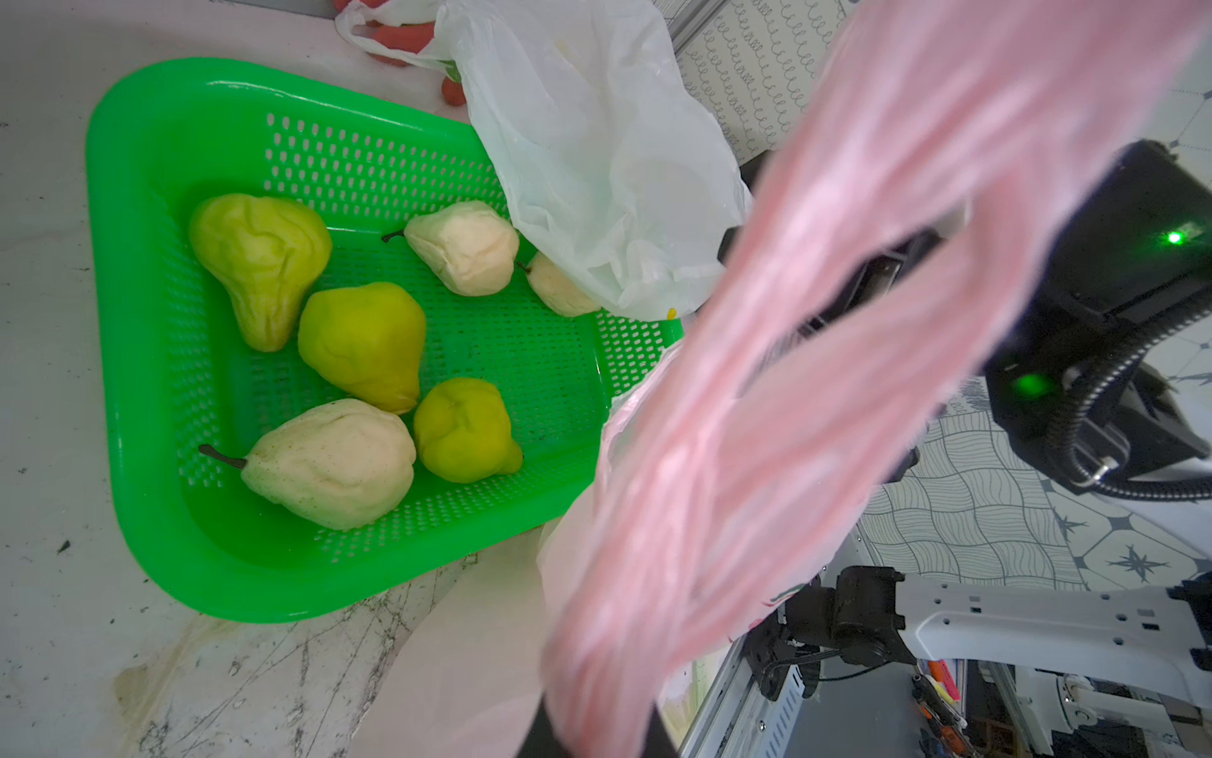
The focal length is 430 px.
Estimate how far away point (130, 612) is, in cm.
21.5
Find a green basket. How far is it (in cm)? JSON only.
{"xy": [204, 127], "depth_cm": 22.3}
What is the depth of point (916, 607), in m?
0.426
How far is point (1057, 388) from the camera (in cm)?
23.1
